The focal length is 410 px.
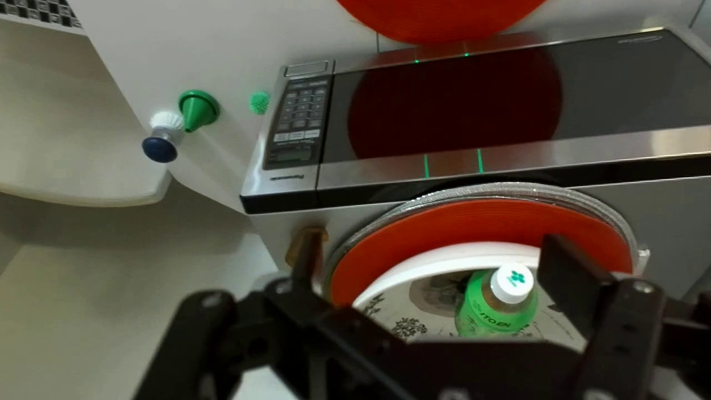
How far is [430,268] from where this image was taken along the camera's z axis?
0.39 meters

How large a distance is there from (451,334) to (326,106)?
1.254ft

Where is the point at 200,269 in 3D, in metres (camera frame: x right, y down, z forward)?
(-0.376, 0.166, 0.983)

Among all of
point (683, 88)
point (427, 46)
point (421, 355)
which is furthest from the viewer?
point (427, 46)

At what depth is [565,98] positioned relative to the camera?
1.535ft

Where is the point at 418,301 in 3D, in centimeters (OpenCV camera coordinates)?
(8.4, 13.9, 55.8)

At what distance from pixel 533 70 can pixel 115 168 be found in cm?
80.3

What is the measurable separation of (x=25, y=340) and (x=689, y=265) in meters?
1.24

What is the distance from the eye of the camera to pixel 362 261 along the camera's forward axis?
1.608 ft

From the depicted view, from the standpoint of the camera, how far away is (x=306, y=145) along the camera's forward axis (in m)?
0.49

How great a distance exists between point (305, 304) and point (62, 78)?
3.682ft

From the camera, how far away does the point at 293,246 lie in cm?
48.7

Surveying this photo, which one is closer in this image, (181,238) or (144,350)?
(144,350)

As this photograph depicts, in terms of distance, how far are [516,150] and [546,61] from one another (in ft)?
0.58

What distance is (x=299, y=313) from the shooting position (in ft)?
0.34

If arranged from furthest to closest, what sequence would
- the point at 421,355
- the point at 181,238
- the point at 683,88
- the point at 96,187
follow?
the point at 181,238
the point at 96,187
the point at 683,88
the point at 421,355

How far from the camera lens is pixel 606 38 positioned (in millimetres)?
537

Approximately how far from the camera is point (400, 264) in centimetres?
44.3

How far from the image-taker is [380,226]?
1.491ft

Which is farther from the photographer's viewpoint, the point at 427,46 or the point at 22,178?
the point at 22,178

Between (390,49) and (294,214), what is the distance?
0.33 metres

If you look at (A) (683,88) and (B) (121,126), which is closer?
(A) (683,88)

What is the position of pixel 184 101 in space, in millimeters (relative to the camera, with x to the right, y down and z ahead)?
(-298, -171, 705)
